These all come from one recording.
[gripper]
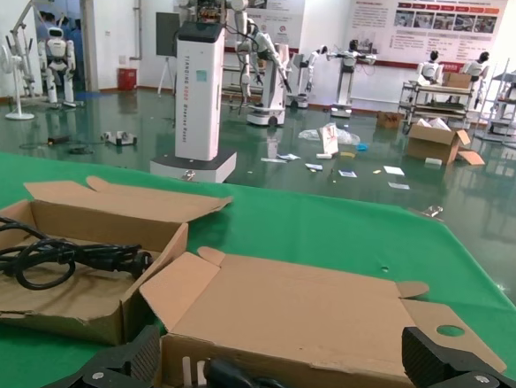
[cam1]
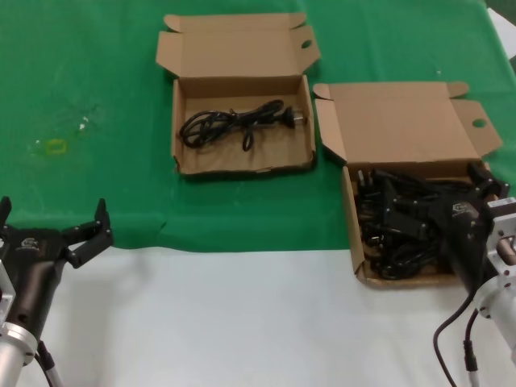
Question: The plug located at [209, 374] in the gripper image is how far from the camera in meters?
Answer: 0.26 m

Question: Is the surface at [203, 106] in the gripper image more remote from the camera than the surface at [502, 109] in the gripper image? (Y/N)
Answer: N

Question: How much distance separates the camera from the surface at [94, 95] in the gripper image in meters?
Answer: 6.78 m

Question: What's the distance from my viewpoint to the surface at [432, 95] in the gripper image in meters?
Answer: 5.93 m

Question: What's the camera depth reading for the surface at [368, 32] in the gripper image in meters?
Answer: 6.29 m

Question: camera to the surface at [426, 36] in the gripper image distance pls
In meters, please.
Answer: 6.14 m

